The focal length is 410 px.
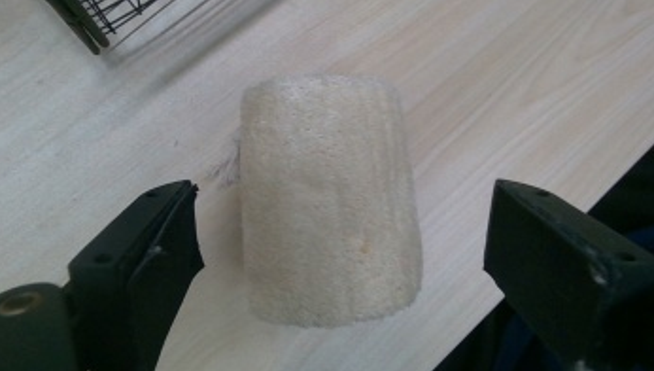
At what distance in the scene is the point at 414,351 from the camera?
0.206m

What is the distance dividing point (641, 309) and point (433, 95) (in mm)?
147

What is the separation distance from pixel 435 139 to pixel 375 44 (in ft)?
0.177

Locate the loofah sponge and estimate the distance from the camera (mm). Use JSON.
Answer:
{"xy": [329, 199], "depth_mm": 125}

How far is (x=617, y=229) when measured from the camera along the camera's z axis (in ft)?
1.013

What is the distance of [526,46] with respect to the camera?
0.217 metres

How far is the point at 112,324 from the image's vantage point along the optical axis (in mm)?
65

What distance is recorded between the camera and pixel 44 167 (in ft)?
0.495

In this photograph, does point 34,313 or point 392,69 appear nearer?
point 34,313

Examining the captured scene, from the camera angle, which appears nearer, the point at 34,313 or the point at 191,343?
the point at 34,313

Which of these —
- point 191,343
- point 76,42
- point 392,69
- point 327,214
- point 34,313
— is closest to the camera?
point 34,313

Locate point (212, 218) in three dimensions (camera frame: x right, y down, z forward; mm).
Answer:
(-49, 14, 172)

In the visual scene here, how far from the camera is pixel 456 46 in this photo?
0.204 metres

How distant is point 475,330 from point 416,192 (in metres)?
0.145

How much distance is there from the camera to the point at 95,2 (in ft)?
0.498

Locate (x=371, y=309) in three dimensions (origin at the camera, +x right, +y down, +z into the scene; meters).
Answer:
(0.013, 0.037, 0.125)

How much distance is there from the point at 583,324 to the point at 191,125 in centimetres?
14.6

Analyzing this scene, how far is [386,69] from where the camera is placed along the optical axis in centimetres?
19.3
